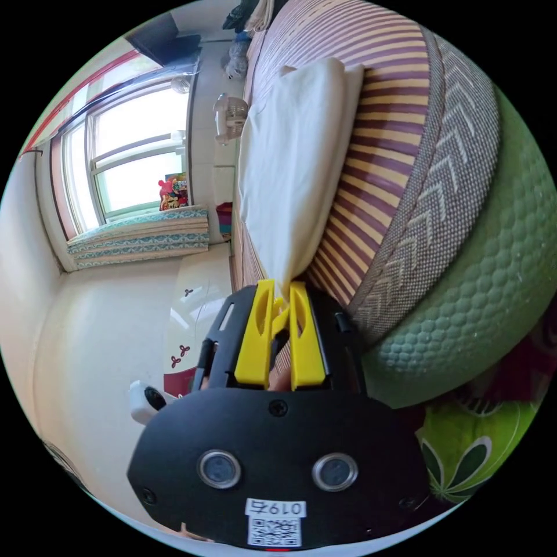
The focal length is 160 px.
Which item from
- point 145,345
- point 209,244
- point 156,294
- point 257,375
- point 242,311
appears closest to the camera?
point 257,375

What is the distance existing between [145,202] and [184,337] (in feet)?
5.769

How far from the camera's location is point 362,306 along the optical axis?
0.090 meters

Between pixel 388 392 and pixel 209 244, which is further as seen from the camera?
pixel 209 244

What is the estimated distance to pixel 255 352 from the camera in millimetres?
69

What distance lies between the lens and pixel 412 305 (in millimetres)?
60

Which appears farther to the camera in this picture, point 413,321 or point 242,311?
point 242,311

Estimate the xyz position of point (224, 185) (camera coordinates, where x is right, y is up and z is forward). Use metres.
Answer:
(-0.555, 1.007, 1.442)

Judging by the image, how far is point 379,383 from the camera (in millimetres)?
86

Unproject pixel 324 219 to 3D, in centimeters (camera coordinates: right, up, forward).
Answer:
(3.2, 4.5, 10.7)

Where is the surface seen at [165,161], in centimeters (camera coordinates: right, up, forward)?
(-125.2, 135.2, 122.3)

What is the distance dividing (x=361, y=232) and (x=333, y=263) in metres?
0.034

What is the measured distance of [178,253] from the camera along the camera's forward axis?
171.6 centimetres

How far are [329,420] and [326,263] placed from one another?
4.10 inches

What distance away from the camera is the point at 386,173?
0.193ft

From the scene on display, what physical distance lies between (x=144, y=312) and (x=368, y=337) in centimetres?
177.1

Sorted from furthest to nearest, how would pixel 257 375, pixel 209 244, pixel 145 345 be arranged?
pixel 209 244 → pixel 145 345 → pixel 257 375

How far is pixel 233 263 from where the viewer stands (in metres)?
1.590

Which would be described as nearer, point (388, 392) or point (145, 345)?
point (388, 392)

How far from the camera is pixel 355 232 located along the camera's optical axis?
8.9 cm

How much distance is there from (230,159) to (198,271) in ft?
3.881

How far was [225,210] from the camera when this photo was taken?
1639mm

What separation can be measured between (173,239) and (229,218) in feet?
2.262
